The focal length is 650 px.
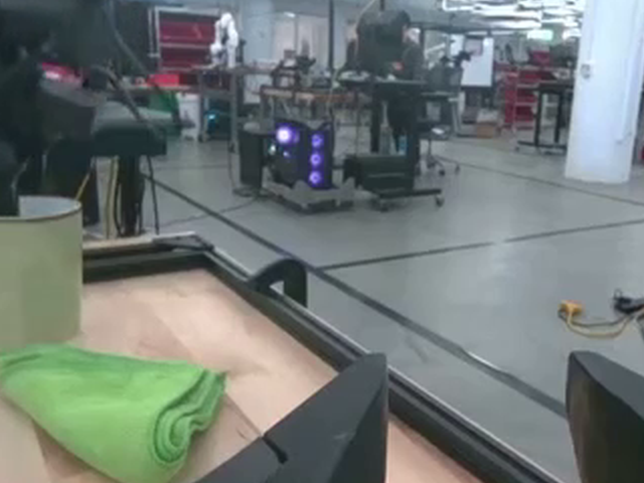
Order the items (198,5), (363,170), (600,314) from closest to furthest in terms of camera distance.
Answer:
1. (600,314)
2. (363,170)
3. (198,5)

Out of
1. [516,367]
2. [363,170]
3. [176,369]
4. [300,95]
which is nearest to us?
[176,369]

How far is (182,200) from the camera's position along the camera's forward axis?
4.77 metres

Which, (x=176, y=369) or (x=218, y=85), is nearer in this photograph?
(x=176, y=369)

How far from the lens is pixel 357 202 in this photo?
484.1 cm

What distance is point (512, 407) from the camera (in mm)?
2097

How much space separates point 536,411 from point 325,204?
9.211 ft

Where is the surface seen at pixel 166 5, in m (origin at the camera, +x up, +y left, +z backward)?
(1.837, 1.185, -5.338)

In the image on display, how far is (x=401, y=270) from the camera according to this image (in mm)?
3453

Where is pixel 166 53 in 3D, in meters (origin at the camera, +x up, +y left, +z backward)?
(1.461, 1.186, -5.334)

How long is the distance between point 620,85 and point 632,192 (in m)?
0.93

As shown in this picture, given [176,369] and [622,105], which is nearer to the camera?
[176,369]

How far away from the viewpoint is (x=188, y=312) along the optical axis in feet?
2.25

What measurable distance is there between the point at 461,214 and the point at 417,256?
1.11 m

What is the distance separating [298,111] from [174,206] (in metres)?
1.17

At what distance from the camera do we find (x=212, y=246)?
0.86 m

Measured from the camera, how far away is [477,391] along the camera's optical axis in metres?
2.20

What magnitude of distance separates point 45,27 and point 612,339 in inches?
103.29

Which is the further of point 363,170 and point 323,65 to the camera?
point 323,65

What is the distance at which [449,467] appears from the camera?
421 mm

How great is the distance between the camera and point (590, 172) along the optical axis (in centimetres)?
534.7

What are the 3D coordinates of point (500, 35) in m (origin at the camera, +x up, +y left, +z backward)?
(1.841, -1.595, -5.705)

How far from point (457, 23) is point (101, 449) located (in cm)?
574.0
